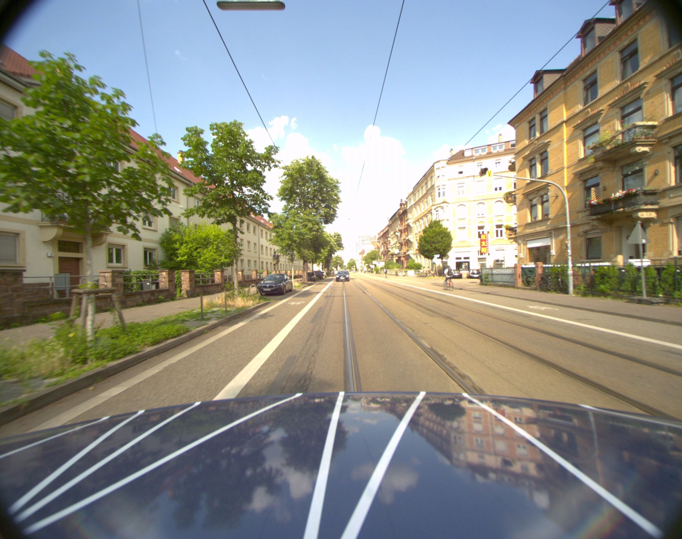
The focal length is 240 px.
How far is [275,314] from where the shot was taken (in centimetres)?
966

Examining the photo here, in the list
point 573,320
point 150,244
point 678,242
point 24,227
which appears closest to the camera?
point 573,320

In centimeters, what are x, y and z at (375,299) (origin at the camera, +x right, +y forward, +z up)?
(187, 1355, -156)

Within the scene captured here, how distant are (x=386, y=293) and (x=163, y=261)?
1831cm

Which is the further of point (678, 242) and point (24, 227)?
point (678, 242)

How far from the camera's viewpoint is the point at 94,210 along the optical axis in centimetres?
465

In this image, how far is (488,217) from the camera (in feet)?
128

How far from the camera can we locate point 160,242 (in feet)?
64.1

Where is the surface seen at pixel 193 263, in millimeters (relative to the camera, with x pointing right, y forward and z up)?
(-12272, 19763, 684)

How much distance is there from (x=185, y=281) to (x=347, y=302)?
9.39 meters

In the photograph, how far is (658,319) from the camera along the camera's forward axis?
7074mm

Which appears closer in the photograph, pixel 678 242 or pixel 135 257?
pixel 678 242

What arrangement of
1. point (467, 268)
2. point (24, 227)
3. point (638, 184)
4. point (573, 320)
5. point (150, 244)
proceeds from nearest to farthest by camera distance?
point (573, 320) → point (24, 227) → point (638, 184) → point (150, 244) → point (467, 268)

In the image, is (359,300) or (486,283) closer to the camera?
(359,300)

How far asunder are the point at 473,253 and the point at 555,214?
70.1 feet

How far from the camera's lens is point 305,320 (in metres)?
8.01

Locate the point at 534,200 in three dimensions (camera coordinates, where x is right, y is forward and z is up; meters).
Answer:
(17.47, 21.78, 6.48)

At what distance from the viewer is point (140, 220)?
488 centimetres

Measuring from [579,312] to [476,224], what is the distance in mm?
35150

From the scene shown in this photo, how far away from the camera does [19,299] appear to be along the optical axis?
657 centimetres

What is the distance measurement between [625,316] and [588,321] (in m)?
1.58

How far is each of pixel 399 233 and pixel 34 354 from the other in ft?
234

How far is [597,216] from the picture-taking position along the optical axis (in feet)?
49.6
